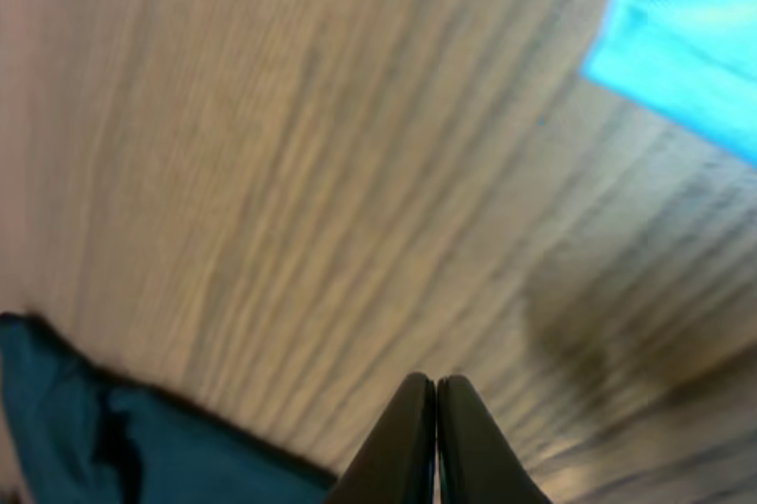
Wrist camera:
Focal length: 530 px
<question>can u tell if the black fabric at (118, 446) is left or right of gripper</question>
<answer>left</answer>
<question>In the wrist-mounted camera's picture, how far above or below the tool's aim does the black fabric at (118, 446) appear? (Unit: meters)</question>
<answer>down by 0.172 m</answer>
<question>How far away from the viewer does the black fabric at (118, 446) sit? (Unit: meters)</question>
<answer>0.293 m</answer>
